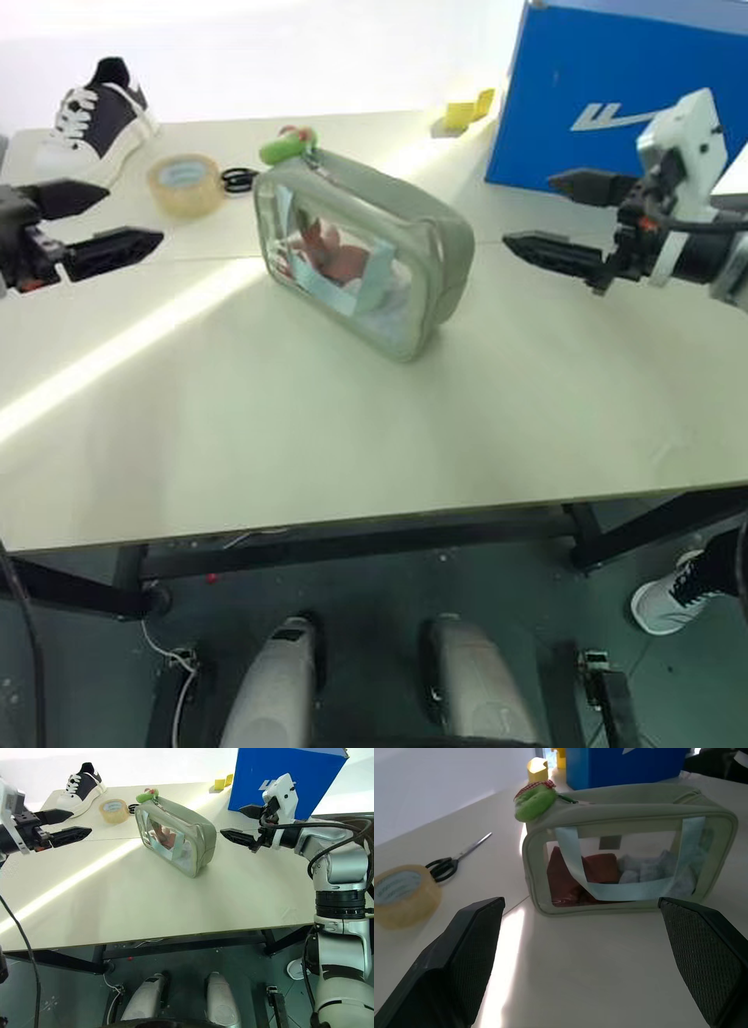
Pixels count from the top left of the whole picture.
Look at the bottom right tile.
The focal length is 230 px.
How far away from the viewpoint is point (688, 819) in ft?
0.797

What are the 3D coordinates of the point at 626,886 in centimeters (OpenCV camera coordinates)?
(8.5, -0.3, 30.1)

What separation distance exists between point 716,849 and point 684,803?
6.7cm

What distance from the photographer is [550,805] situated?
0.264 m

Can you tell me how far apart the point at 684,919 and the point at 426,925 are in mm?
380

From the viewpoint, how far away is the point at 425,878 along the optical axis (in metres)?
0.373

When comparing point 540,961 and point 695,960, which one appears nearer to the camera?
point 695,960

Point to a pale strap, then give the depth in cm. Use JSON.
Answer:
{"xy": [619, 885], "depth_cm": 29.9}

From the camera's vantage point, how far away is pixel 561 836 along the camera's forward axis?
25.0cm

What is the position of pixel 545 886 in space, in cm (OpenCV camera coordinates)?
(-2.0, -0.3, 30.8)

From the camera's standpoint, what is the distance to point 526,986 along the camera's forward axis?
27.9 cm

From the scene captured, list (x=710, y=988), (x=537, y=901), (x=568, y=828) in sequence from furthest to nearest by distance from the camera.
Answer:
1. (x=537, y=901)
2. (x=568, y=828)
3. (x=710, y=988)

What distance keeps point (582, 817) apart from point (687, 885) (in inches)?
6.68

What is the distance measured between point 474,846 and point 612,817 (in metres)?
0.348

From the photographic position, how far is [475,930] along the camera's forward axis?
7.2 cm

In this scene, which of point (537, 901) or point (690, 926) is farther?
point (537, 901)

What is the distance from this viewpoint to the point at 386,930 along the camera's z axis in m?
0.357

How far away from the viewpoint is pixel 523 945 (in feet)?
1.044
